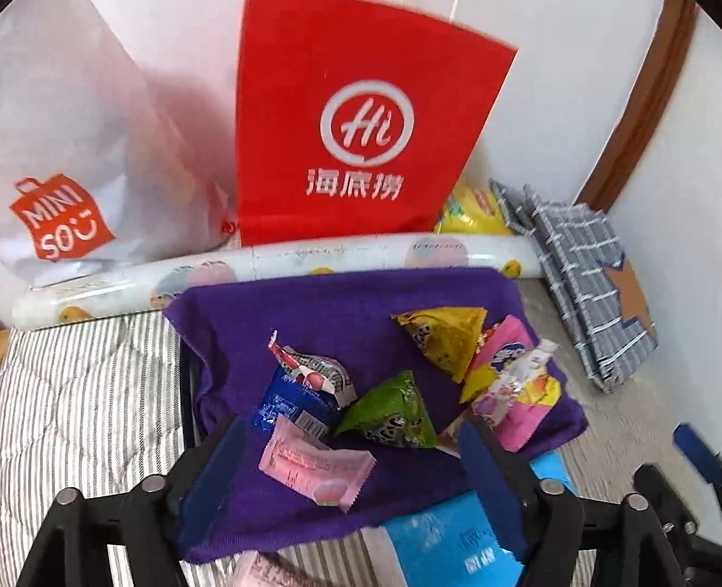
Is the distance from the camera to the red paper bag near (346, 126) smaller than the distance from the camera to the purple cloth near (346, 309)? Yes.
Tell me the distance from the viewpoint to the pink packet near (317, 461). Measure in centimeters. Around 18 centimeters.
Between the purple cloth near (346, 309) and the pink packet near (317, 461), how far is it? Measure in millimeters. Around 156 millimeters.
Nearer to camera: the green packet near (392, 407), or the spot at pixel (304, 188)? The green packet near (392, 407).
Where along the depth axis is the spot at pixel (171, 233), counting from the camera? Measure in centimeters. Around 26 centimeters.
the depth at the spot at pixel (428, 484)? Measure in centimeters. Around 22 centimeters.
